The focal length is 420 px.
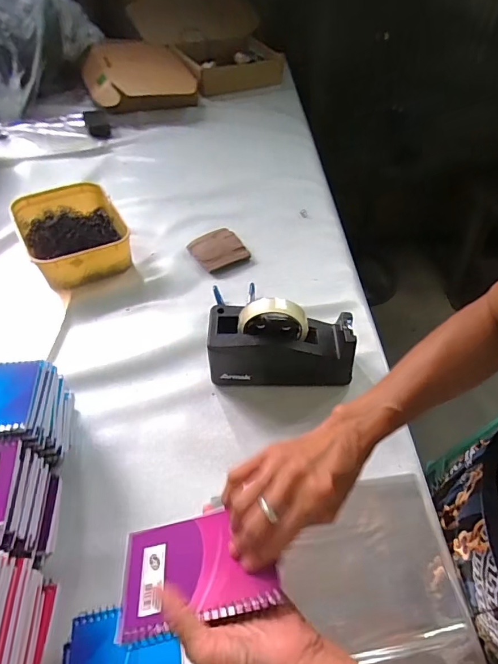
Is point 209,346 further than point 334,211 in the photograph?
No

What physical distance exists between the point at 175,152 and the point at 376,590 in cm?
99.1

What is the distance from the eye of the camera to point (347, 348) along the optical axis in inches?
21.91

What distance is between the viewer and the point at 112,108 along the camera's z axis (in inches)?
45.32

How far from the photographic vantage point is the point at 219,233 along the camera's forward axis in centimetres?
80.9

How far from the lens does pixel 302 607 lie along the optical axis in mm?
422

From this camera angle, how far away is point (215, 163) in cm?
100.0

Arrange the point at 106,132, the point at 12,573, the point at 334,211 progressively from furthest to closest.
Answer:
the point at 106,132 > the point at 334,211 > the point at 12,573

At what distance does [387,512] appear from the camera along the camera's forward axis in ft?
1.541

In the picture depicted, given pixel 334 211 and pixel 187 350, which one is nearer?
pixel 187 350

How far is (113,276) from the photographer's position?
761 mm

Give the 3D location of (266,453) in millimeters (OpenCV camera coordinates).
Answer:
(15, 97, 329)

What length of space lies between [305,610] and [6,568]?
283 mm

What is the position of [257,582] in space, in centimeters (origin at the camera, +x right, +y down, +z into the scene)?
(0.7, 18.5, 30.4)

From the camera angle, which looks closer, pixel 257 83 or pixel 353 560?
pixel 353 560

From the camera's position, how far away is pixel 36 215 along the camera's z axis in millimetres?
801

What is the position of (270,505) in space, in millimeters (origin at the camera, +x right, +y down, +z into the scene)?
(16, 124, 293)

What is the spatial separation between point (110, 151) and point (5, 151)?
0.242 m

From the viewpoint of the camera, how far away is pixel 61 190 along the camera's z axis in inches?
32.41

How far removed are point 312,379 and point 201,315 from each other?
0.710 ft

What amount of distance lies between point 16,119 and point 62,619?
3.869 feet

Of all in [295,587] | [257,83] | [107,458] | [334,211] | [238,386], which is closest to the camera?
[295,587]

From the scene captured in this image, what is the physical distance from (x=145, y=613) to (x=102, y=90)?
124.1cm
